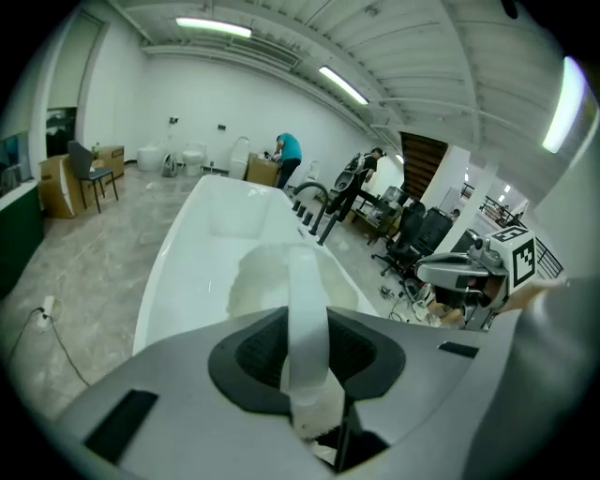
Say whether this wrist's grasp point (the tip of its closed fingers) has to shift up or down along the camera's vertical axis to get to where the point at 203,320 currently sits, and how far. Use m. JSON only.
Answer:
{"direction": "down", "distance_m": 0.351}

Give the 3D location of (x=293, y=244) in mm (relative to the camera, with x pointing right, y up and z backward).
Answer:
(-39, -27, -907)

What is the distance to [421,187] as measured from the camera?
3.27 metres

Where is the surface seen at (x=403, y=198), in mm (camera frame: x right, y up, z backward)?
(2835, 1145, -3304)

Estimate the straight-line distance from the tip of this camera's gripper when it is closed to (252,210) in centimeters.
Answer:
126.0

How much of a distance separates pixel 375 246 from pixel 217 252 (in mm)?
2855

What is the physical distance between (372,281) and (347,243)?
33.13 inches

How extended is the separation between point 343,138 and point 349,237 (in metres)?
3.02

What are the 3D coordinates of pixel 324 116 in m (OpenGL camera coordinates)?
(0.640, 3.181, -2.949)

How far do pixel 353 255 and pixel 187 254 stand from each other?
2.11 meters

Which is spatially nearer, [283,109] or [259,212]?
[259,212]

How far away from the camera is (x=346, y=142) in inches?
140.93

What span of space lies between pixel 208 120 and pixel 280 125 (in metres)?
1.62

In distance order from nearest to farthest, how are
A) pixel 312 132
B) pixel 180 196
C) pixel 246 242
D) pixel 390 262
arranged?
pixel 246 242, pixel 180 196, pixel 390 262, pixel 312 132

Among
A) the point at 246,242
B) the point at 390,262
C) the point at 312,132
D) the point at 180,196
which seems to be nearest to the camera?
the point at 246,242

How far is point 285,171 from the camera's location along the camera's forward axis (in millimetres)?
2737

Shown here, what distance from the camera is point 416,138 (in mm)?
2368

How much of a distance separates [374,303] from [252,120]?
13.180ft

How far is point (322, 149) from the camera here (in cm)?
349.8

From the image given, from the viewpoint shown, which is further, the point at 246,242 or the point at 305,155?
the point at 305,155

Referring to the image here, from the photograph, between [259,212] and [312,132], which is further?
[312,132]

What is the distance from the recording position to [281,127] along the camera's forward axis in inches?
111.35

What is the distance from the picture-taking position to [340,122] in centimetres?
316.4

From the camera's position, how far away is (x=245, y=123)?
2489 mm

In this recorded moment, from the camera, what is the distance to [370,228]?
304.0cm

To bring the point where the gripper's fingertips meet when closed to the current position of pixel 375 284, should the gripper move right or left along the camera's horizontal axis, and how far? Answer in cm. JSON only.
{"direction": "right", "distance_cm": 100.0}

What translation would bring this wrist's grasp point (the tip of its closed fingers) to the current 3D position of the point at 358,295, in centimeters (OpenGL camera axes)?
(22.7, -17.1, -41.6)
